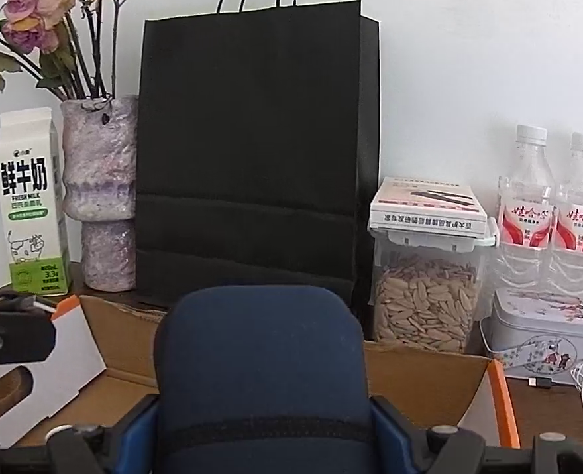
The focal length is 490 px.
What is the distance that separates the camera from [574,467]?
7.2 cm

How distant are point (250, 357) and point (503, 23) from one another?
0.50 metres

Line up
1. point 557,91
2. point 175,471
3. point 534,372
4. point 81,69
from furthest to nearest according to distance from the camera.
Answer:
point 81,69, point 557,91, point 534,372, point 175,471

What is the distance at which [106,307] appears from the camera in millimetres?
372

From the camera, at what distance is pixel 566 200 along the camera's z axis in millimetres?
446

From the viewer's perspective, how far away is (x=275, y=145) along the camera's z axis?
469 millimetres

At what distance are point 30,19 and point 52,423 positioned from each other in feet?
1.29

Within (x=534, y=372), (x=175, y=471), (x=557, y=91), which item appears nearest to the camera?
(x=175, y=471)

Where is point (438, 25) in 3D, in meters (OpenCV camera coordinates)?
(0.162, -0.234, 0.490)

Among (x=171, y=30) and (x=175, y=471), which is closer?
(x=175, y=471)

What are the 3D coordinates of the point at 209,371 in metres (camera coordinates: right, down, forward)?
(-0.020, 0.033, 0.117)

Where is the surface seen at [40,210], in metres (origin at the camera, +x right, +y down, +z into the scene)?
(-0.297, -0.037, 0.534)

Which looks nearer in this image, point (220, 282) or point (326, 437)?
point (326, 437)

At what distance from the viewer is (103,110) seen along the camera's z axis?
1.689ft

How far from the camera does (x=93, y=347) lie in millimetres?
380

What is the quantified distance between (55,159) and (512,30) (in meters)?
0.54

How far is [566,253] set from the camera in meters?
0.45

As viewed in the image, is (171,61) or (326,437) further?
(171,61)

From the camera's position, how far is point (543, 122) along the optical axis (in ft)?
1.55

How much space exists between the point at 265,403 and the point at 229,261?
40.4cm

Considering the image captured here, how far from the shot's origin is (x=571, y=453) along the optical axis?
0.242ft

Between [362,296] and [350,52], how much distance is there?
236mm

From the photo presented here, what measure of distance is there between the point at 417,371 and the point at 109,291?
41.2 cm
